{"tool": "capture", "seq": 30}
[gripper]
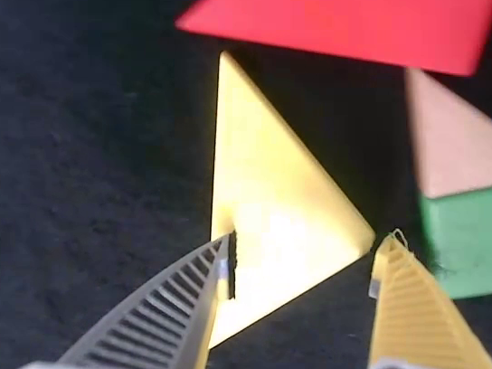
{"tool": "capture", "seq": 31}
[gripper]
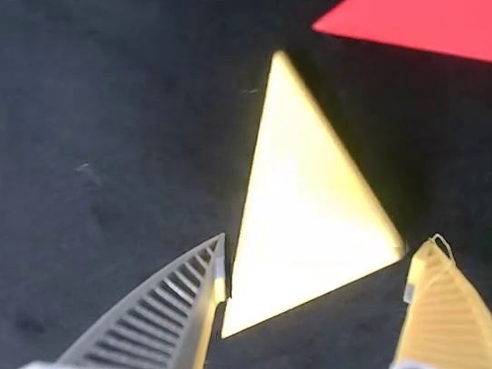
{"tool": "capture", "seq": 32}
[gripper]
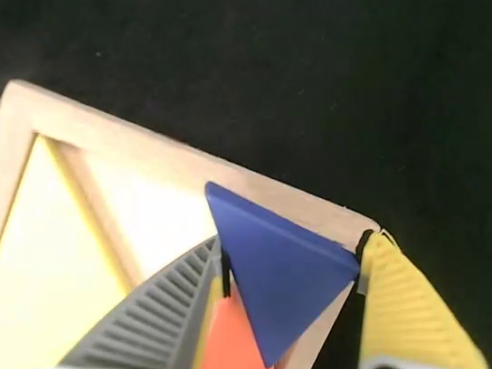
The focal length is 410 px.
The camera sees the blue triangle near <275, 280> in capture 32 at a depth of 121 millimetres.
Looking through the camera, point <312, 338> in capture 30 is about 155 millimetres away.
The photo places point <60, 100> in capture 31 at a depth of 148 millimetres.
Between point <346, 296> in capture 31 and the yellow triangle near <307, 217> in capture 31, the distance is 43 millimetres.
